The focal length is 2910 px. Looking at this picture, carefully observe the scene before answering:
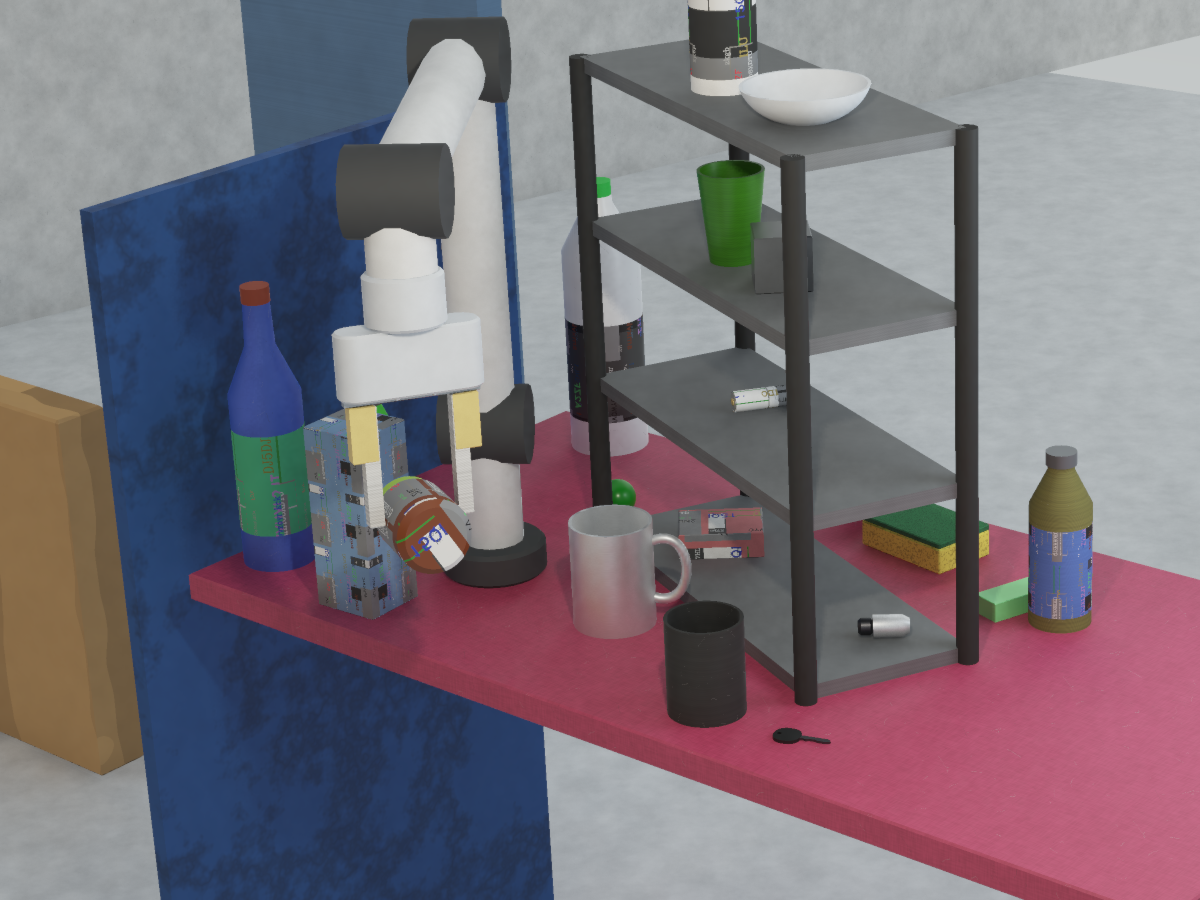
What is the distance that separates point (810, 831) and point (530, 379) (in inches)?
76.75

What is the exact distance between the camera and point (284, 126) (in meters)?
4.86

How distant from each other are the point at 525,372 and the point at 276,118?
3.676 ft

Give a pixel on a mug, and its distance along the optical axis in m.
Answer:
(705, 664), 2.619 m

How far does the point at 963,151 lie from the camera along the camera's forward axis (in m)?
2.56

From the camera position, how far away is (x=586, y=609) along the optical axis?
283.0 cm

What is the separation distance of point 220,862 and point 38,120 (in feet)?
10.63

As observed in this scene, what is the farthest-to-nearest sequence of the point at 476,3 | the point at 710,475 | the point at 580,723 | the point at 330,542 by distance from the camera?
the point at 476,3 > the point at 710,475 > the point at 330,542 > the point at 580,723

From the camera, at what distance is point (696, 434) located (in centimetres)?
282.7

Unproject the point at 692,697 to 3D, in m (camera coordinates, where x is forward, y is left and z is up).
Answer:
(2.634, -0.084, -0.224)

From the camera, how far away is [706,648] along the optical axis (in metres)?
2.61

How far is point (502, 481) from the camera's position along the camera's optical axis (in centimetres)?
294.0

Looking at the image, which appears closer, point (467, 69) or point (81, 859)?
point (467, 69)

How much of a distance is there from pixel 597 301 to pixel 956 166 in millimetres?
516

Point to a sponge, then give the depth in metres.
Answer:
[920, 536], 2.942 metres

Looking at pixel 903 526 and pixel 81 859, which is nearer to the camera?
pixel 903 526

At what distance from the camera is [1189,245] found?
6.40 meters

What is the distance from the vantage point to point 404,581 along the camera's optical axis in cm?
292.6

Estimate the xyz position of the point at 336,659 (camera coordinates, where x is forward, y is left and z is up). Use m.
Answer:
(3.342, 0.303, -0.241)
